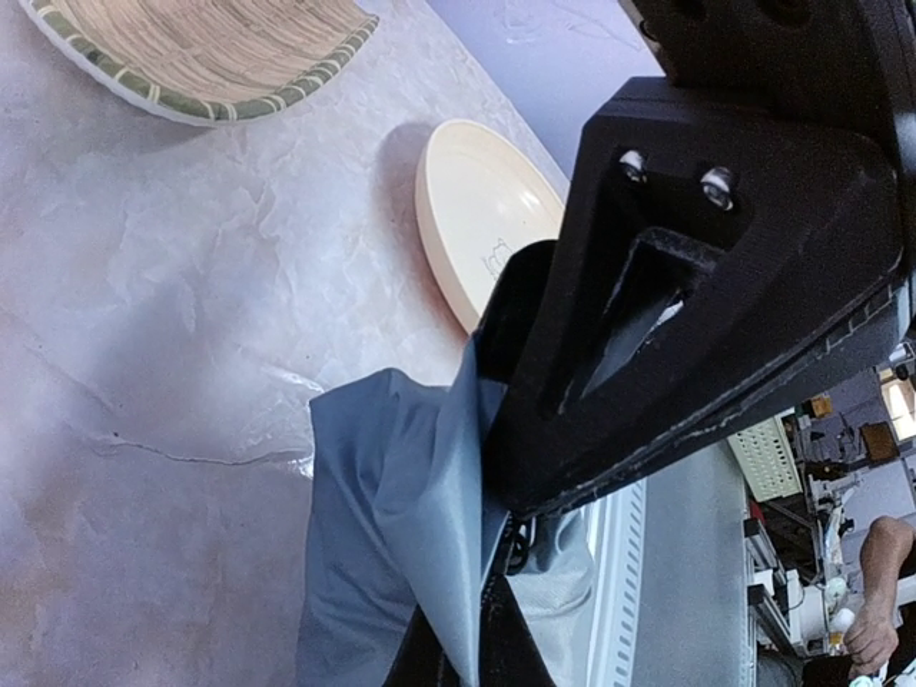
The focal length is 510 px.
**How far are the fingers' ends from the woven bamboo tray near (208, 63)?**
22.4 centimetres

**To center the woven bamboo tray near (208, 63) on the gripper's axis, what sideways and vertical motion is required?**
11.1 centimetres to the left; 11.9 centimetres up

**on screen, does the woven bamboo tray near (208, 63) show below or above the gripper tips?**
above

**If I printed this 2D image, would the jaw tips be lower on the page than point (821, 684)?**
no

